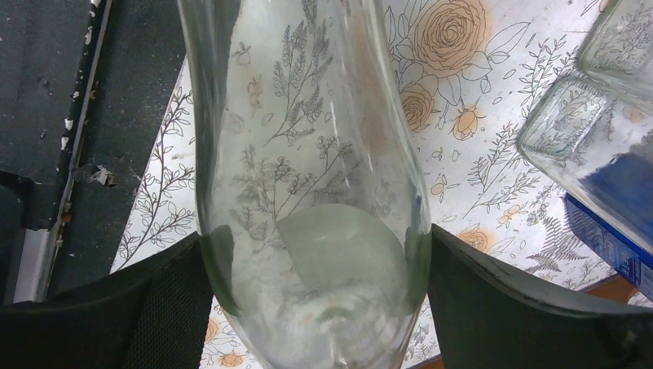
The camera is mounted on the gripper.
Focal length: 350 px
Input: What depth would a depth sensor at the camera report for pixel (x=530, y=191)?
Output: About 25.8 cm.
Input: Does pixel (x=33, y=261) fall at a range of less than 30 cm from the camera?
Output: Yes.
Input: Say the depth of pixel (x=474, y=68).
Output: About 18.8 cm.
